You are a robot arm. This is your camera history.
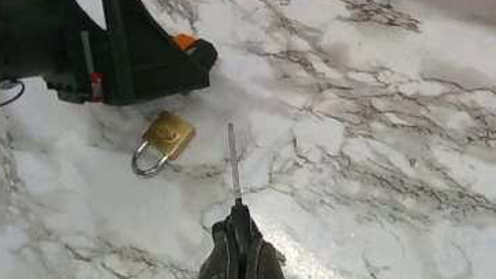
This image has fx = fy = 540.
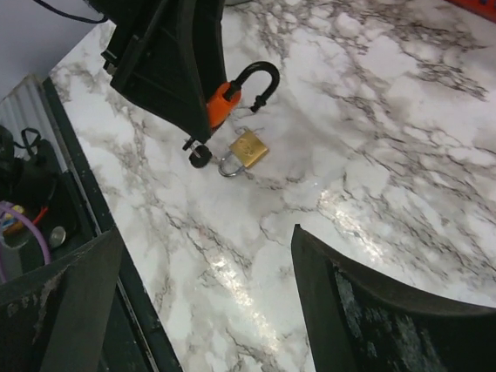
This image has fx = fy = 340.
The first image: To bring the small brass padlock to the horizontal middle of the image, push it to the right.
